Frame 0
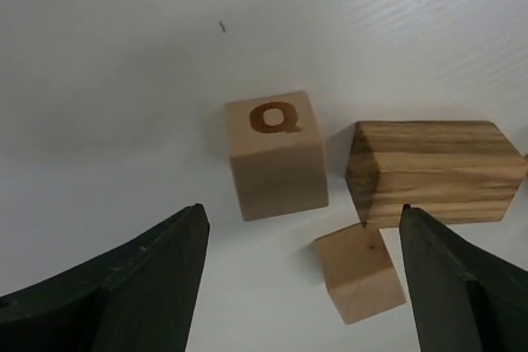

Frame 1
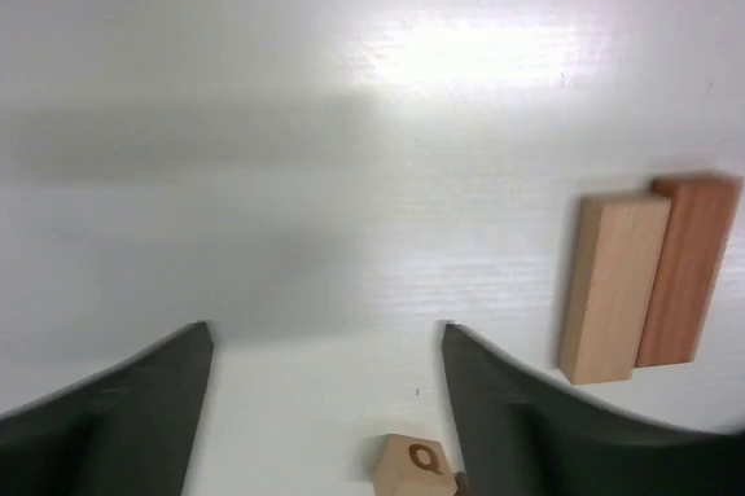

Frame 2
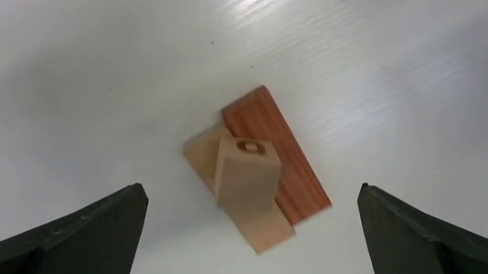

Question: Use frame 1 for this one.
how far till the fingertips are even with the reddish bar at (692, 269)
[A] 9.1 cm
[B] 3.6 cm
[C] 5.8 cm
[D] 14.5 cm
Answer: C

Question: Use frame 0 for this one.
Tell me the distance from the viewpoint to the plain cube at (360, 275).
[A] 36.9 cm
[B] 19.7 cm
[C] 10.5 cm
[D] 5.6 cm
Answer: B

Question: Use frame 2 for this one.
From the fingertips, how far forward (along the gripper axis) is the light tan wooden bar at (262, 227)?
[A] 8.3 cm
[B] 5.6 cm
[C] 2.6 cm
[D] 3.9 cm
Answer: C

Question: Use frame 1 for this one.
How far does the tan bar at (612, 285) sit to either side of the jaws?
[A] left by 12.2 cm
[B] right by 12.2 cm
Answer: B

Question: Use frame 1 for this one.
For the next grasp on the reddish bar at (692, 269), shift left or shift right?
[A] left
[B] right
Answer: B

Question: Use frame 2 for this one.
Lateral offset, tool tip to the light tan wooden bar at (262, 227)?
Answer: Right by 0.4 cm.

